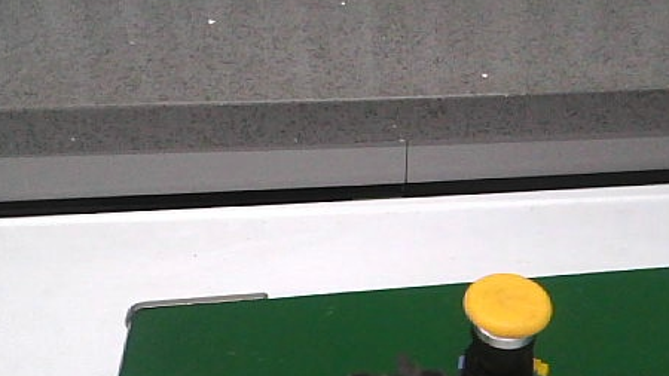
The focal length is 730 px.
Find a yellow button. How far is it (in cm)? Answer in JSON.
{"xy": [506, 303], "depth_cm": 31.4}
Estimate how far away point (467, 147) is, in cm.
59.6
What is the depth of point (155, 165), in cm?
58.0
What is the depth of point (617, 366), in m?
0.385
